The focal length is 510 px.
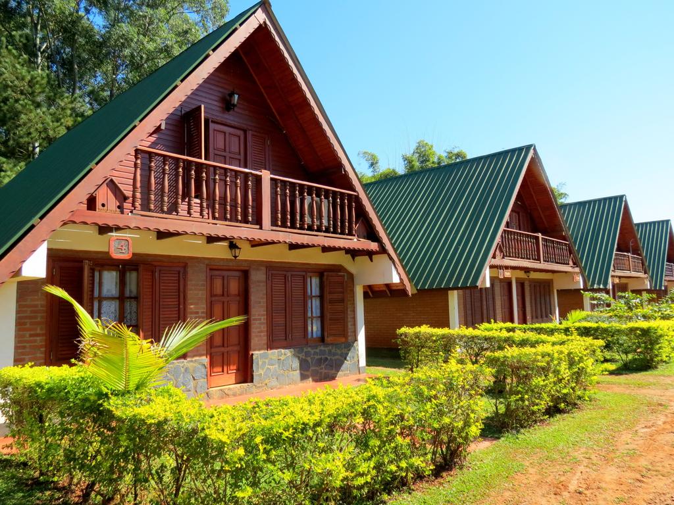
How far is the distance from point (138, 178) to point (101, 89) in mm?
21685

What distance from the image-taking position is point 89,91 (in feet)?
83.6

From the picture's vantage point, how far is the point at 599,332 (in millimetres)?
12367

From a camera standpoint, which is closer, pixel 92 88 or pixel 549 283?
pixel 549 283

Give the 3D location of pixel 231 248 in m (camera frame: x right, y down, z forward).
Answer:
(-2.00, -0.08, 9.56)

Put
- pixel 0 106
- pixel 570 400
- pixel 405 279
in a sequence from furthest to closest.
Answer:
pixel 0 106, pixel 405 279, pixel 570 400

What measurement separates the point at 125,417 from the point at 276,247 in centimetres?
673

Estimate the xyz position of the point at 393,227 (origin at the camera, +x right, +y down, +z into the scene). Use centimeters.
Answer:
(201, -89, 1786)

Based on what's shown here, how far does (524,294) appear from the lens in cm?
1953

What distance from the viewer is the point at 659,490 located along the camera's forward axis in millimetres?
4688

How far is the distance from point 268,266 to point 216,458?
6.86 m

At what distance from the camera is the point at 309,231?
374 inches

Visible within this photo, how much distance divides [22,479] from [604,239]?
2404 cm

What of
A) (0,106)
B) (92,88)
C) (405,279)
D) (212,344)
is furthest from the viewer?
(92,88)

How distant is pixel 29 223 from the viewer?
595cm

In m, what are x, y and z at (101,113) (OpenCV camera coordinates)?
(-5.21, -3.08, 11.21)

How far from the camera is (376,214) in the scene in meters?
10.9

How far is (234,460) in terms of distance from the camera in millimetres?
3572

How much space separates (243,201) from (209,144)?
52.2 inches

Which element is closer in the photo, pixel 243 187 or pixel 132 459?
pixel 132 459

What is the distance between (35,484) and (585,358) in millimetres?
7521

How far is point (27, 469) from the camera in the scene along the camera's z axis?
5.13 metres

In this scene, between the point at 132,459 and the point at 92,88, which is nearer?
the point at 132,459
